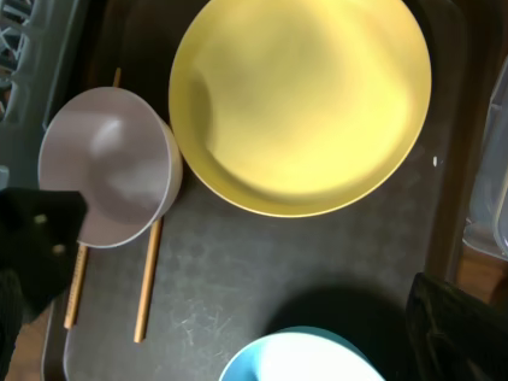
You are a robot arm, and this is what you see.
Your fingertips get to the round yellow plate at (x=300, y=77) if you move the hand 7 centimeters right, 1 centimeter up and 22 centimeters forward.
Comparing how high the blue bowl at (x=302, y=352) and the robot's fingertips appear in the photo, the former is lower.
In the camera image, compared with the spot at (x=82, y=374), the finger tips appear higher.
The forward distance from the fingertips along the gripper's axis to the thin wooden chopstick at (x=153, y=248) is 20 centimeters.
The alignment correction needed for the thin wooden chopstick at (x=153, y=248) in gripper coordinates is 5 centimeters left and 13 centimeters down.
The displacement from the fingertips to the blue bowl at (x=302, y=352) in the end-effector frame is 6 centimeters right, 16 centimeters down and 12 centimeters forward.
